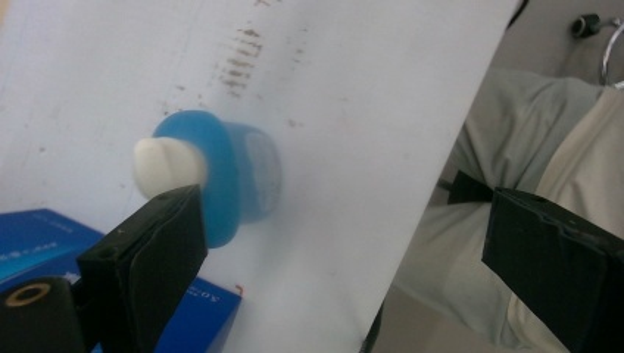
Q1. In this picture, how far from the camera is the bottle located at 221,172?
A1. It's about 0.174 metres away.

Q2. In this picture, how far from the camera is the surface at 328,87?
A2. Looks like 0.331 metres.

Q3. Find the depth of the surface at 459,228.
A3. The camera is 0.454 metres from the surface at 459,228.

